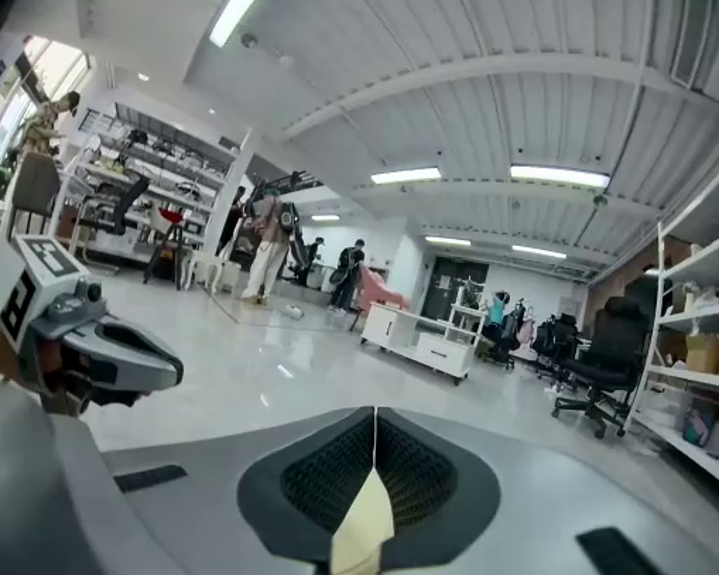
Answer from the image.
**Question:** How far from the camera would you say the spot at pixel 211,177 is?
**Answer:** 2467 mm.

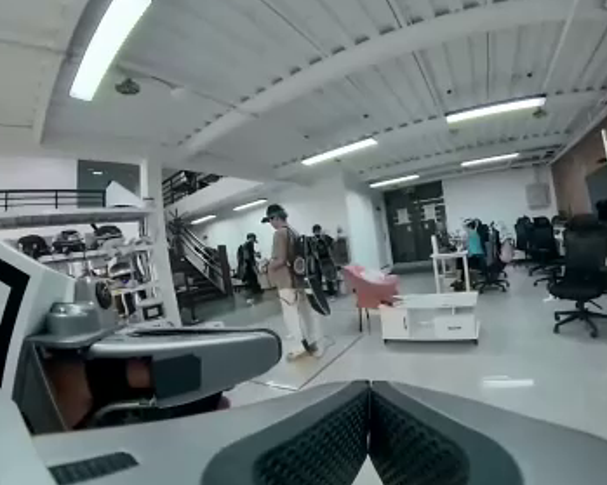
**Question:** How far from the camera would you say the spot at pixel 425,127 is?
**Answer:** 3671 mm.

